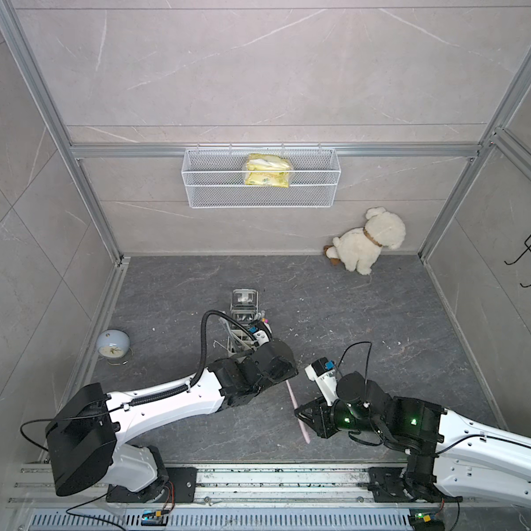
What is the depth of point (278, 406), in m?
0.873
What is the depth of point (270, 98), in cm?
83.8
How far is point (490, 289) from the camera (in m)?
0.938
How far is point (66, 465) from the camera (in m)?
0.427
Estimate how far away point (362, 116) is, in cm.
87.7
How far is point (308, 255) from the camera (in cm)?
125.3
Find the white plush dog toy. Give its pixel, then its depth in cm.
(358, 249), 111.6 cm
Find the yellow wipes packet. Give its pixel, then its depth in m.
(263, 169), 0.895 m
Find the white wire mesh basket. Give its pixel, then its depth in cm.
(231, 178), 91.8 cm
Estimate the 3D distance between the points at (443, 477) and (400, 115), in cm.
86.6
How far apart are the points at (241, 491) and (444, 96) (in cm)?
111.3
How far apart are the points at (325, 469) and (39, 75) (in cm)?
118.9
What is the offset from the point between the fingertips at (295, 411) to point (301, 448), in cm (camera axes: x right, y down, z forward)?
2.5, 12.4, 7.9
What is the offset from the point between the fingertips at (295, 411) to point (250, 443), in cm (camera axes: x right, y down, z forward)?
-10.3, 11.5, 8.5
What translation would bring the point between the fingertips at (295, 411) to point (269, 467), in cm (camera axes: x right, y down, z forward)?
-5.6, 16.0, 5.8
